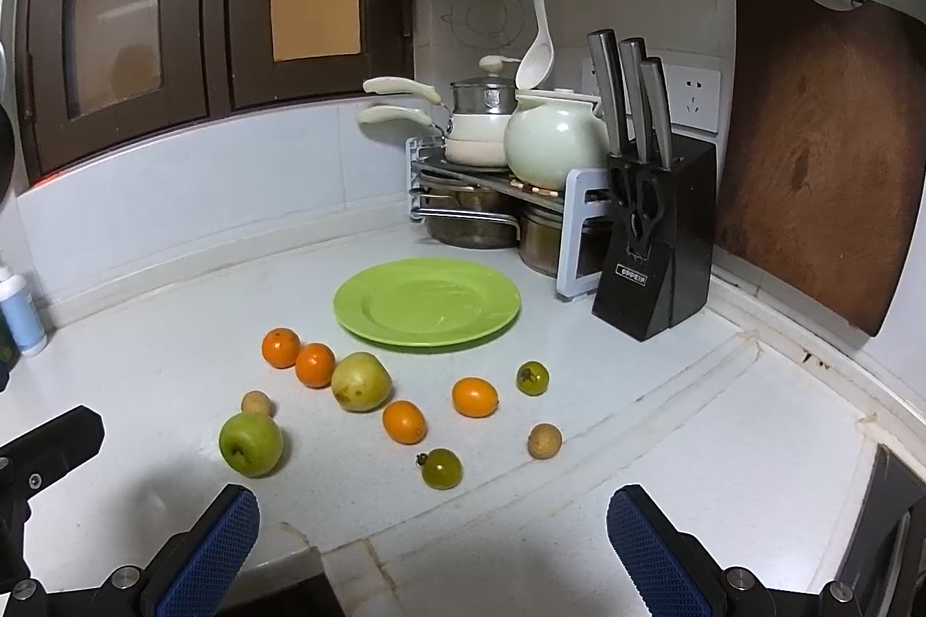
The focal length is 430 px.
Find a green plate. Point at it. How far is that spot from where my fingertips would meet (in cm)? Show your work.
Where the fingertips would meet: at (437, 477), depth ≈ 12.9 cm
Green plate: at (421, 301), depth ≈ 51.7 cm
Ahead = object depth - fingertip depth = 51.7 - 12.9 = 38.8 cm
Right of the fingertips ≈ -1.6 cm
Down from the fingertips ≈ -10.8 cm
Straight-line distance = sqrt(ahead^2 + right^2 + down^2) = sqrt(38.8^2 + (-1.6)^2 + (-10.8)^2) = 40.3 cm
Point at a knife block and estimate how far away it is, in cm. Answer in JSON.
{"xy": [647, 295], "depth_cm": 42.1}
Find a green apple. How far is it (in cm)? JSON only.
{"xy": [249, 441], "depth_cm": 28.2}
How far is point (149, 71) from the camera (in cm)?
47.4
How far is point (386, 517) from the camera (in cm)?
27.7
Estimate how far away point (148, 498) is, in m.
0.276
